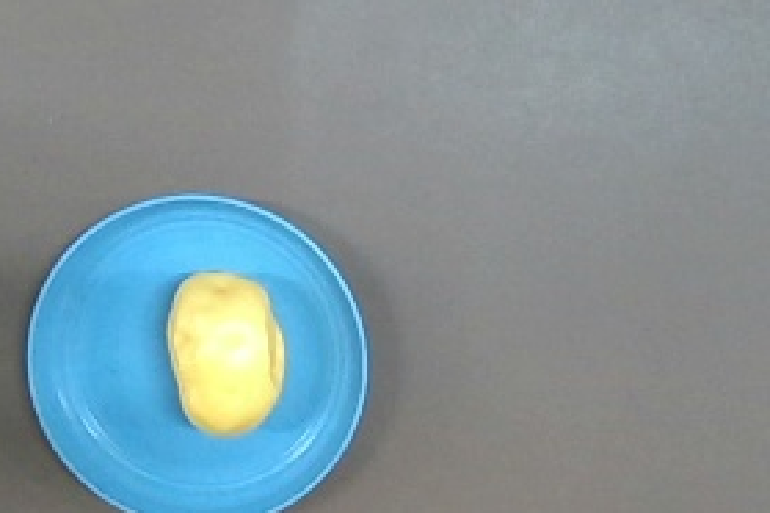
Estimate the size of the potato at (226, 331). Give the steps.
Physical size ~ 9.0 cm
Edge pixels: (226, 274), (226, 434)
Apparent size = 434 - 274 = 160 px
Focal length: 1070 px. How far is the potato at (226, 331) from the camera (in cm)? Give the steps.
Distance from the camera = focal length * physical size / apparent size = 1070 * 9.0 / 160 = 60.2 cm
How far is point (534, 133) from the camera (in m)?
0.611
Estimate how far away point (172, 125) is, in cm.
61.8
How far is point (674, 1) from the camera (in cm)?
59.6
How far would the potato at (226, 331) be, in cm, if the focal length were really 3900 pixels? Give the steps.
Distance from the camera = focal length * physical size / apparent size = 3900 * 9.0 / 160 = 219.4 cm
